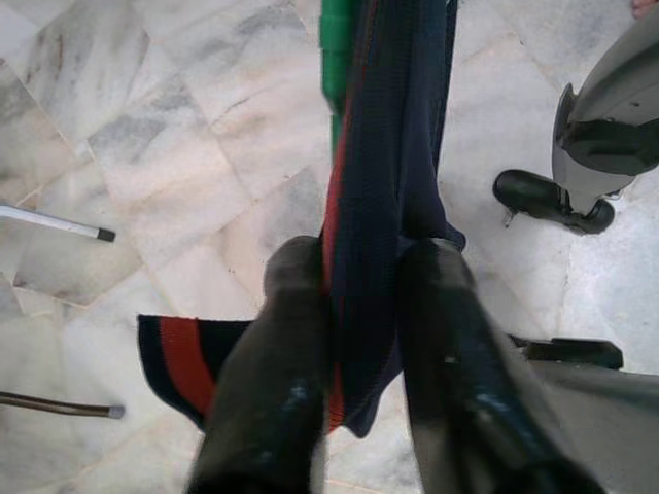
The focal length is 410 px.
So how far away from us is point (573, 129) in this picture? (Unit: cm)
38.8 cm
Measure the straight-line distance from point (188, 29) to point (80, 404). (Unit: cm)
80.6 cm
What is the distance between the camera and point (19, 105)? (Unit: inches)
38.0 in
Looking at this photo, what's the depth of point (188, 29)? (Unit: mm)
893 mm
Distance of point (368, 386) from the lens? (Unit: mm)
87 mm
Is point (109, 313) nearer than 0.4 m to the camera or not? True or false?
False
